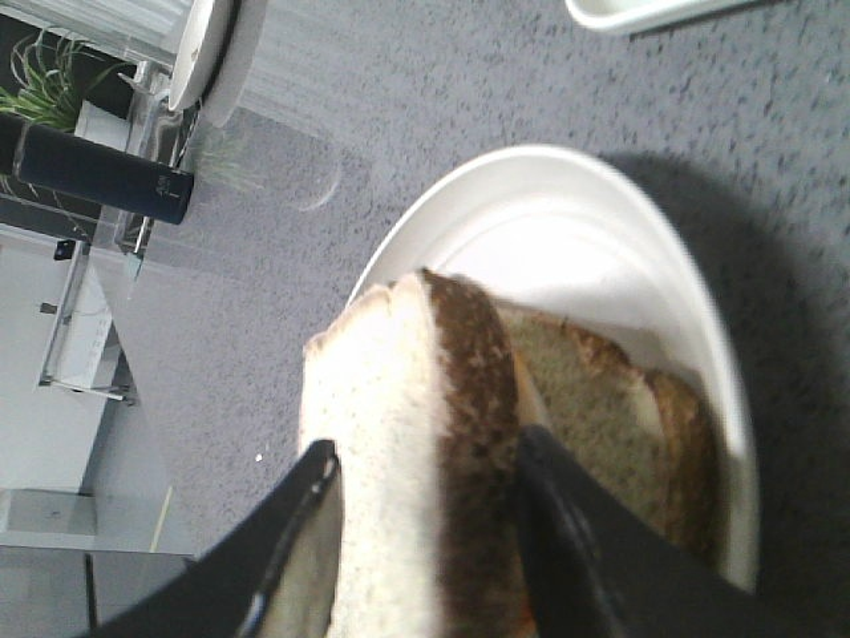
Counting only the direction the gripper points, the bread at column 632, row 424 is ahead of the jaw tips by 31 mm.
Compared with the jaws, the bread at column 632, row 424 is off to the right.
